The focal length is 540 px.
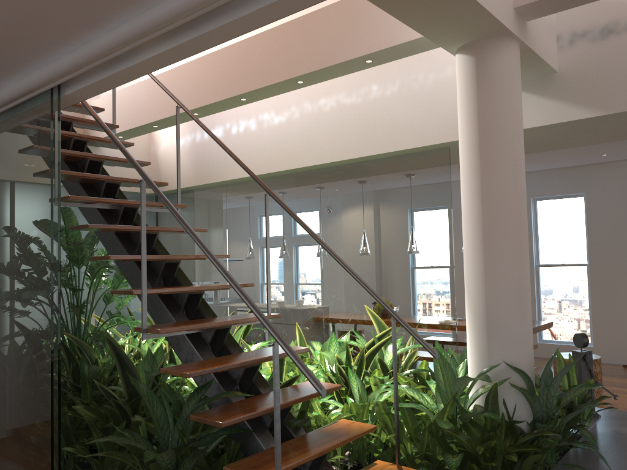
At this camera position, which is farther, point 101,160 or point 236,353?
point 101,160

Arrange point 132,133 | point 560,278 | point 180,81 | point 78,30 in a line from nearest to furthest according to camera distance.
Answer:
point 78,30 → point 180,81 → point 132,133 → point 560,278

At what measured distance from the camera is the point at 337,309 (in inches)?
178

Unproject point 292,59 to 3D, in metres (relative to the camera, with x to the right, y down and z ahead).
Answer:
(-0.14, -1.19, 3.66)

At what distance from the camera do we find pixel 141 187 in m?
2.42

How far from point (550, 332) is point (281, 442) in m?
6.55

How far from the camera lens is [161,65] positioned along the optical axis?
2.20 meters

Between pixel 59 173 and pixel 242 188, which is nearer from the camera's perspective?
pixel 59 173

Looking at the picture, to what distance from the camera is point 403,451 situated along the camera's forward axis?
258 cm

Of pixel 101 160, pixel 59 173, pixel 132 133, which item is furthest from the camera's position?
pixel 132 133

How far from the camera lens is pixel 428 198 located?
13.1 feet

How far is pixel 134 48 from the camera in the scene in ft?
7.16

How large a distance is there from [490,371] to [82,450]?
2.10 metres

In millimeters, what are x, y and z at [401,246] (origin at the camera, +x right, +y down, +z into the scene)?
(674, 91, 4135)

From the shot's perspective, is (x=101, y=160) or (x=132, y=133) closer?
(x=101, y=160)

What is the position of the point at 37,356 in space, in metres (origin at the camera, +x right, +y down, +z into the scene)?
(-1.28, 0.57, 2.53)

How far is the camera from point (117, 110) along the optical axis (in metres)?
5.05

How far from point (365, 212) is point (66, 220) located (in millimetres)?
2284

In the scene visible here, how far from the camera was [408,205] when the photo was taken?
13.5 ft

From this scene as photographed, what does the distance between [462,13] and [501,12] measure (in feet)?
0.82

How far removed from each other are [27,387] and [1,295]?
53 centimetres

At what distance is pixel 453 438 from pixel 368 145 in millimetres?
2322

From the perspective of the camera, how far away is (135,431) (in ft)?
8.27
